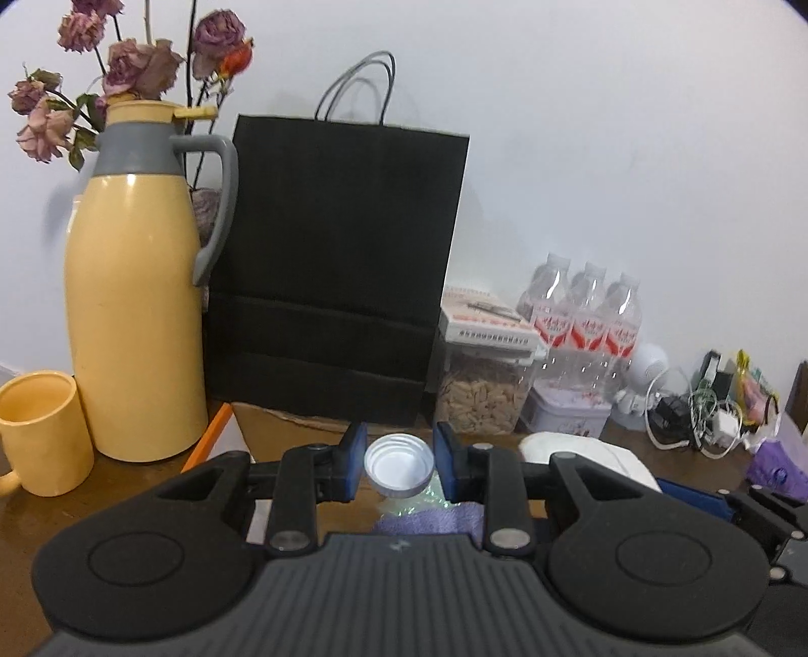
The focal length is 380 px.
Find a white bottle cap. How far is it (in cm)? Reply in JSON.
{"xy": [399, 464], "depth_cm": 13.5}
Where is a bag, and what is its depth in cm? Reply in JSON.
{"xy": [326, 281], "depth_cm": 38.8}
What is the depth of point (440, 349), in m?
0.421
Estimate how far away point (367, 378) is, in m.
0.413
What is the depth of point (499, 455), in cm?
9.9
